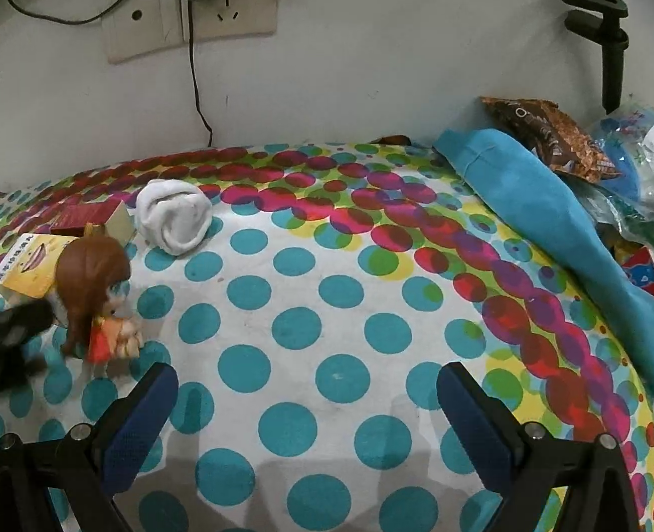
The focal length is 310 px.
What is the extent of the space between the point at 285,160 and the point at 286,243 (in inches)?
4.44

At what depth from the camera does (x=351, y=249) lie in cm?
18.9

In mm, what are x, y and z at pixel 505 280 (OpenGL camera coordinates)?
(116, -9, -177)

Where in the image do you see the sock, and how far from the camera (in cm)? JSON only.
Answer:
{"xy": [176, 221], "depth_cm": 16.8}

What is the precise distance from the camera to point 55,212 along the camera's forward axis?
0.215 meters

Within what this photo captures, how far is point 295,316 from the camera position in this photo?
0.153 metres

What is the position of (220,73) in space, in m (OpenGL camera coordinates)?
(-0.095, 0.181, -0.235)

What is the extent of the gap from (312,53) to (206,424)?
0.957 ft

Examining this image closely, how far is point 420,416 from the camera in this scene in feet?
0.391

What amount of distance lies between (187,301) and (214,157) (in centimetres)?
17.4

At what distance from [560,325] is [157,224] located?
0.257 meters

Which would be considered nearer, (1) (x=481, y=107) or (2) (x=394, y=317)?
(2) (x=394, y=317)

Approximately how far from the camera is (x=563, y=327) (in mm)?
151

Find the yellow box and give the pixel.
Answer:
(25,274)

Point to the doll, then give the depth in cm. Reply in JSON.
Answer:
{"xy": [101, 296], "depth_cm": 10.7}

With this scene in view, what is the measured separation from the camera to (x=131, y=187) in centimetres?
23.8

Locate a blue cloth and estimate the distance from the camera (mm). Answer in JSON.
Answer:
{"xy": [559, 226], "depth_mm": 169}

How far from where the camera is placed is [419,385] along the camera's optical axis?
0.425ft

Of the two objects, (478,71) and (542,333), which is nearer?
(542,333)

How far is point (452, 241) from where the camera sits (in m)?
0.200

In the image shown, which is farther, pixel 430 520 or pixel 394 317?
pixel 394 317
